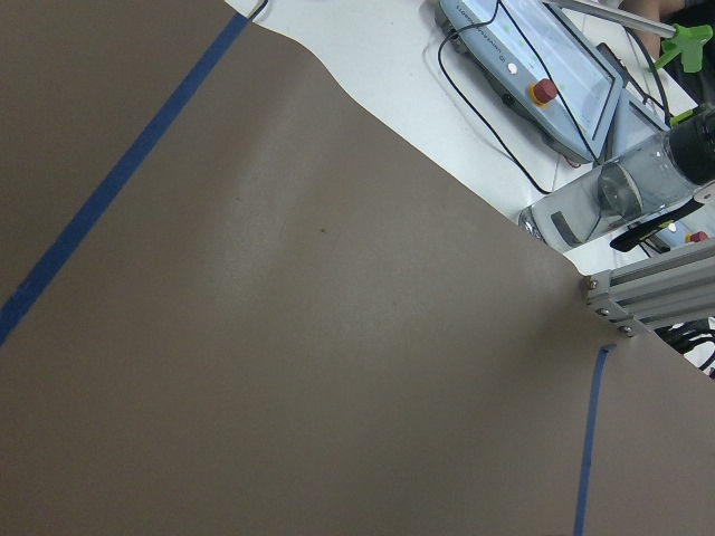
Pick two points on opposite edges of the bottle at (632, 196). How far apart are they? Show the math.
Physical span ≈ 6.6 cm
Opposite edges: (613, 159), (643, 217)
Span in pixels = √((643 − 613)² + (217 − 159)²) = 65 px
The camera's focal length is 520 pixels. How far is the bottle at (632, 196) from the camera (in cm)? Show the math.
Depth = focal length × physical span / span in pixels = 520 × 6.6 / 65 = 52.8 cm
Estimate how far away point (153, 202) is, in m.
0.295
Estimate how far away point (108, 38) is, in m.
0.311
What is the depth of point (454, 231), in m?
0.414
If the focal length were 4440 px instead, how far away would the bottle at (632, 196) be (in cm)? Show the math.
Depth = focal length × physical span / span in pixels = 4440 × 6.6 / 65 = 450.8 cm
